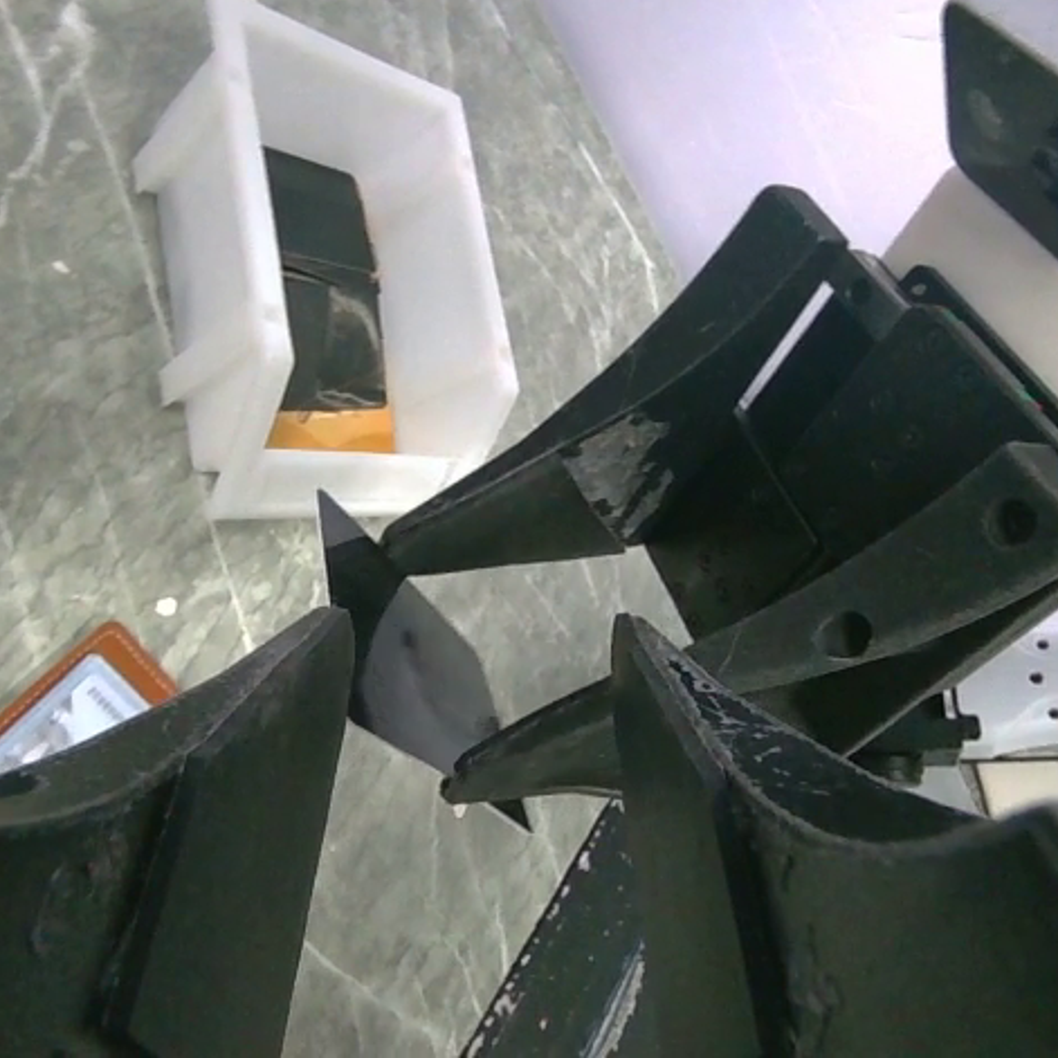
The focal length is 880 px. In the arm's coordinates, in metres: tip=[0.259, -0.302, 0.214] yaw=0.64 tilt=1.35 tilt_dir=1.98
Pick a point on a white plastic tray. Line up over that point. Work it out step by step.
White plastic tray: at (279, 86)
Spot straight below the gripper: (393, 667)
Error right in the image ~ 0.011 m, after correcting for the viewing angle (in raw pixels, the point is left of the landing spot)
Error up in the image ~ 0.251 m
Image right, in the arm's axes = (cos(yaw), sin(yaw)) = (cos(0.64), sin(0.64)) = (0.802, 0.597)
Image up, in the arm's axes = (-sin(yaw), cos(yaw)) = (-0.597, 0.802)
Move = error right * image right + error up * image up = 0.011 * (0.802, 0.597) + 0.251 * (-0.597, 0.802) = (-0.141, 0.208) m
New position = tip + move = (0.259, -0.302) + (-0.141, 0.208) = (0.118, -0.094) m
Distance to move = sqrt((-0.141)**2 + 0.208**2) = 0.251 m
Lined up to begin with (within 0.02 m)? 0.251 >= 0.02, so no
